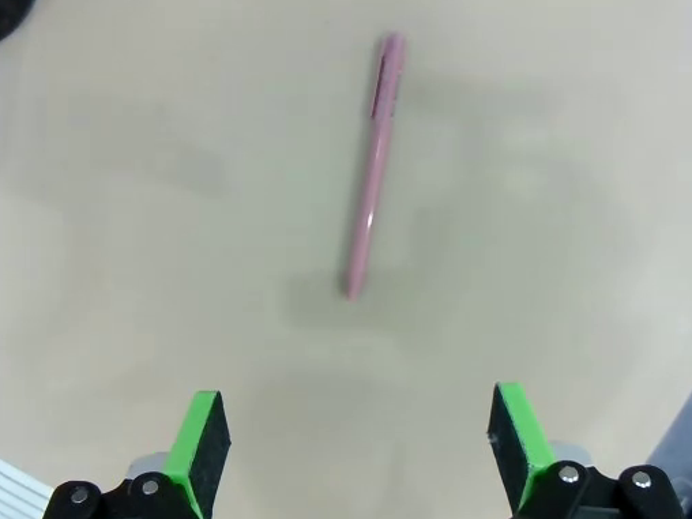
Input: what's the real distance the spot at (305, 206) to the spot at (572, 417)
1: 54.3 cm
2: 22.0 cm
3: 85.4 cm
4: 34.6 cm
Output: 2: 22.0 cm
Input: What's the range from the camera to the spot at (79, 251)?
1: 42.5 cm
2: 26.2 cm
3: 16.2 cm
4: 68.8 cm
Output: 2: 26.2 cm
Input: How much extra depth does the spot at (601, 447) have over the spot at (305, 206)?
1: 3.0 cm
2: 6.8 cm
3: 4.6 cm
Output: 3: 4.6 cm
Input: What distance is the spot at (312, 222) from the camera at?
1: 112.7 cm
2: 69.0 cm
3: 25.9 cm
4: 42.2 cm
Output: 3: 25.9 cm
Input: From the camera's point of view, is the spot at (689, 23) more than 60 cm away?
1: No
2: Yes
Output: 1: No
